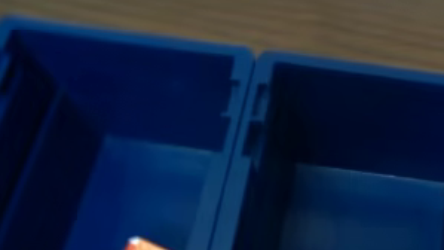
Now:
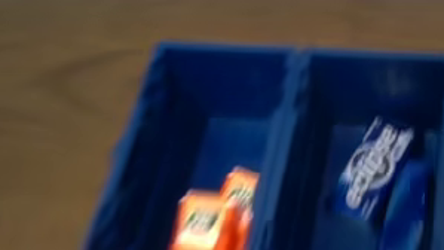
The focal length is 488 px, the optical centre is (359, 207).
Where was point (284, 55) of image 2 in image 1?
[230, 59]
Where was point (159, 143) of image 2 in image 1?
[2, 190]
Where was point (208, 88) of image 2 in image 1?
[100, 96]
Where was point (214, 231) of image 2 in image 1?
out of view
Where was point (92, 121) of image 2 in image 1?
out of view
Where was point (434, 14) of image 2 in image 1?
[434, 12]
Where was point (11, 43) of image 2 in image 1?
out of view
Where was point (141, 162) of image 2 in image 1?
out of view
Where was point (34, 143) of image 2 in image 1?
out of view
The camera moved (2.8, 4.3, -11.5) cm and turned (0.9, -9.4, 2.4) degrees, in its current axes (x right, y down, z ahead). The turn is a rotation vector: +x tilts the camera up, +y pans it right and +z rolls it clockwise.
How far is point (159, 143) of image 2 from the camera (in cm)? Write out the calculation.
In image 1: (2, 190)
Lens distortion: small
With the camera's turn undone = (2, 190) rotated by (-0.9, 9.4, -2.4) degrees = (112, 211)
Shift in y = 211 - 143 = 68 px
Pixels from centre = 211 - 207 = 4 px
Depth = (focal length × move down - pixels from centre × move ahead) / shift = (488 × 4.3 - 4 × (-11.5)) / 68 = (2098.4 - (-46)) / 68 = 2144.4 / 68 = 31.5 cm
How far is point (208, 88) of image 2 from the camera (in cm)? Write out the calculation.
In image 1: (100, 96)
Lens distortion: small
With the camera's turn undone = (100, 96) rotated by (-0.9, 9.4, -2.4) degrees = (192, 120)
Shift in y = 120 - 88 = 32 px
Pixels from centre = 120 - 207 = -87 px
Depth = (focal length × move down - pixels from centre × move ahead) / shift = (488 × 4.3 - (-87) × (-11.5)) / 32 = (2098.4 - 1000.5) / 32 = 1097.9 / 32 = 34.3 cm
